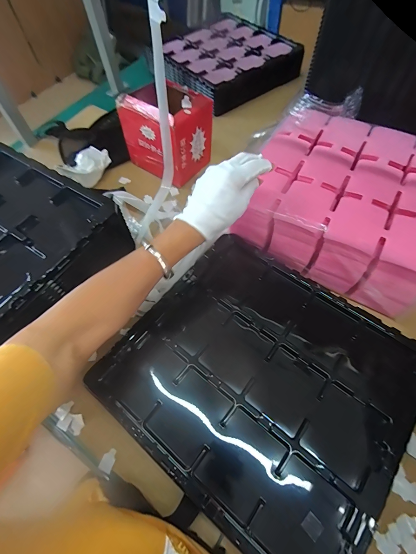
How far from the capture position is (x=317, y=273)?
47.5cm

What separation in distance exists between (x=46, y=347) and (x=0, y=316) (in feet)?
0.303

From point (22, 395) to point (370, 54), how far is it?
28.07 inches

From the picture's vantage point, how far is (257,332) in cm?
41.8

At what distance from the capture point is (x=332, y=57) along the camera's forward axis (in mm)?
525

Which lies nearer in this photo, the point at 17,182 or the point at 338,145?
the point at 17,182

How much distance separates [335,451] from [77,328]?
433mm

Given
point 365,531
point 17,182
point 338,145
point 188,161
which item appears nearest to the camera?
point 365,531

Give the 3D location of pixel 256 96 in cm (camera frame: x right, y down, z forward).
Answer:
(13.2, -49.1, 75.0)

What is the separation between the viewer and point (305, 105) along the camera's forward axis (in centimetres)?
49.1

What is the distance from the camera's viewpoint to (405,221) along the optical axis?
400 millimetres

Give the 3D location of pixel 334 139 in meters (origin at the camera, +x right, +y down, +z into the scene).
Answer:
(0.228, -0.248, 0.498)

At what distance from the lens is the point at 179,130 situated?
512mm

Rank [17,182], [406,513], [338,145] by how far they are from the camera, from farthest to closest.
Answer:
[338,145], [17,182], [406,513]

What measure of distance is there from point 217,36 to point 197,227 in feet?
2.533

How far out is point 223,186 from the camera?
0.336 metres

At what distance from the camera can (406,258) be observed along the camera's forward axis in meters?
0.379

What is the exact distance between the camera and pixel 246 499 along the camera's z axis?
1.065 feet

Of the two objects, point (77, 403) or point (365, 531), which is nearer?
point (365, 531)

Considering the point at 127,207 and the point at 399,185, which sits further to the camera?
the point at 127,207

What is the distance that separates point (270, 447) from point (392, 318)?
28.3 centimetres

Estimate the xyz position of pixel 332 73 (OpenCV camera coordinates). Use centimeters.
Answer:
(24.5, -39.9, 54.0)

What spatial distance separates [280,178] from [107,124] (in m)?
0.522
